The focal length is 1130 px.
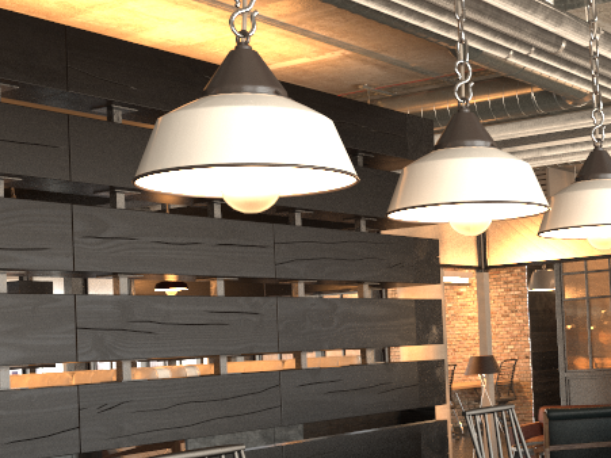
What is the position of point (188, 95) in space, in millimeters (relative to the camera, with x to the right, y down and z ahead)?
(-523, -636, 5829)

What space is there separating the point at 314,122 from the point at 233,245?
4068 mm

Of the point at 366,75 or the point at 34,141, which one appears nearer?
the point at 34,141

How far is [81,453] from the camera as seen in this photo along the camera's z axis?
5147 millimetres

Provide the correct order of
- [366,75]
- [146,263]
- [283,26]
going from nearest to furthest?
[146,263] < [283,26] < [366,75]

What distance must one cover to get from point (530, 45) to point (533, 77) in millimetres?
731

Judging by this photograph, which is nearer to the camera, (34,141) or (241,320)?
(34,141)

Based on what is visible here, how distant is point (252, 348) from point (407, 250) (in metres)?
1.46

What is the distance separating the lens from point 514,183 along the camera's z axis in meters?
2.35

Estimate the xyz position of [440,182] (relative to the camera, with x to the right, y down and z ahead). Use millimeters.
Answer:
(277, -98, 2349)

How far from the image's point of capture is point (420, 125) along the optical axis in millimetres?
7274

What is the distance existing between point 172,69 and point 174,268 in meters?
0.95

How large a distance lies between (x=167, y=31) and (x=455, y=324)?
12.3m

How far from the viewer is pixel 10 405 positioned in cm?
493

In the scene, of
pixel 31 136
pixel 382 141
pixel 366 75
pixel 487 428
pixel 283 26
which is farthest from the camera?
pixel 366 75

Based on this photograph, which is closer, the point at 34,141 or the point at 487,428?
the point at 487,428

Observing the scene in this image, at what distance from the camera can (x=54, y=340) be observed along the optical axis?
512 cm

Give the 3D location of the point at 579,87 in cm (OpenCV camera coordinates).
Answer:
(161, -86, 664)

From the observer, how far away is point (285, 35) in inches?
267

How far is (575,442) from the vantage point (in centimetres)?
794

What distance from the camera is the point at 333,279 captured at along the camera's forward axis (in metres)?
6.48

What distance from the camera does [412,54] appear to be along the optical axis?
716 centimetres

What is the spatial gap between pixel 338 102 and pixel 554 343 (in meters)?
12.1
